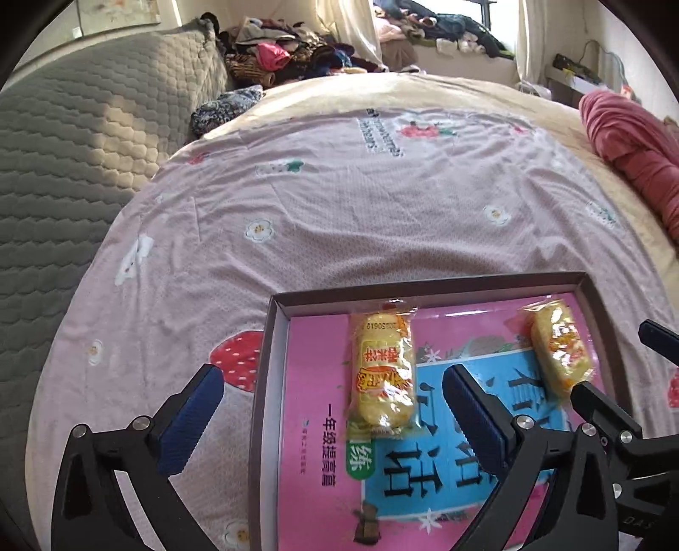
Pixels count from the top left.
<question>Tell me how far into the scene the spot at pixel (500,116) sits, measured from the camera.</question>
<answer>The spot at pixel (500,116) sits about 45.9 cm away.</answer>
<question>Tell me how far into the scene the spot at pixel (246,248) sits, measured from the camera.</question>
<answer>The spot at pixel (246,248) sits about 27.3 cm away.</answer>
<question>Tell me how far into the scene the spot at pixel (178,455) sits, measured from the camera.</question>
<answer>The spot at pixel (178,455) sits about 6.4 cm away.</answer>
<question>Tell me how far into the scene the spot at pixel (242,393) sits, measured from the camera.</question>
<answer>The spot at pixel (242,393) sits about 19.2 cm away.</answer>
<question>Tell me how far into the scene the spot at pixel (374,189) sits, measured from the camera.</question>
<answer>The spot at pixel (374,189) sits about 29.8 cm away.</answer>
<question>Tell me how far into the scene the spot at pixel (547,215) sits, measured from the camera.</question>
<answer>The spot at pixel (547,215) sits about 24.0 cm away.</answer>
